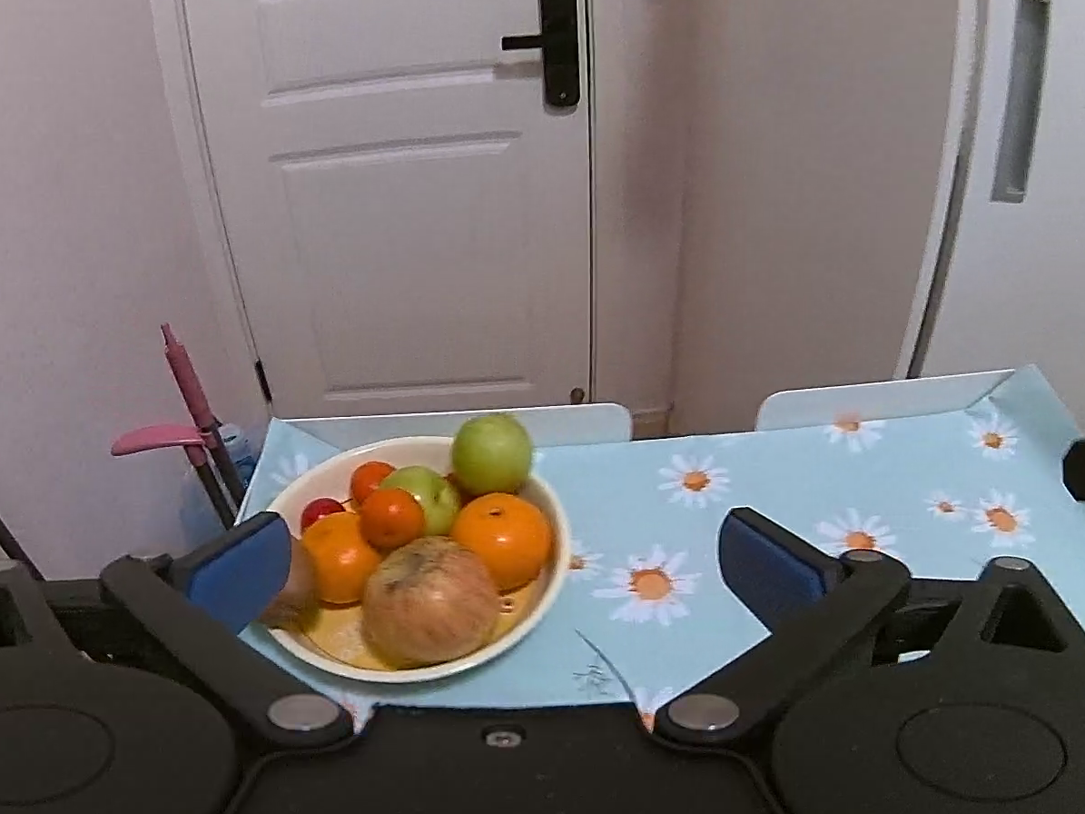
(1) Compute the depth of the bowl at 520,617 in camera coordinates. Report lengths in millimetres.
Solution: Around 383 millimetres
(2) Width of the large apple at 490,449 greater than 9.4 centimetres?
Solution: No
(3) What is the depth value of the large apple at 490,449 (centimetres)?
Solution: Around 41.9 centimetres
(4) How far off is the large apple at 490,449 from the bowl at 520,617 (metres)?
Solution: Around 0.105 metres
